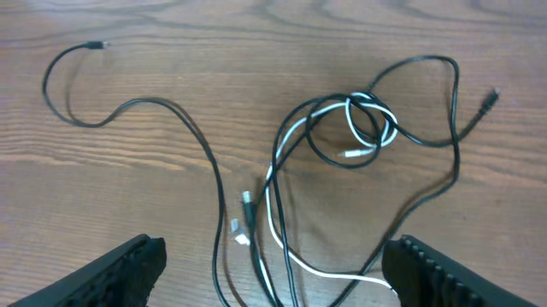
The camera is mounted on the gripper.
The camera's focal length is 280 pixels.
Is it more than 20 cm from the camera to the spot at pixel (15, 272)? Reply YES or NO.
YES.
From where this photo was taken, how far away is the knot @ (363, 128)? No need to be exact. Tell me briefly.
Depth: 33 cm.
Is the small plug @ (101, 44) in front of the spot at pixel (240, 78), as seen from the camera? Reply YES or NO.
NO.
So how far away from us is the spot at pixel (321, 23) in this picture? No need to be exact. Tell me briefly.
Around 39 cm.
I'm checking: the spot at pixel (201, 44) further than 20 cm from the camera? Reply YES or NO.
YES.
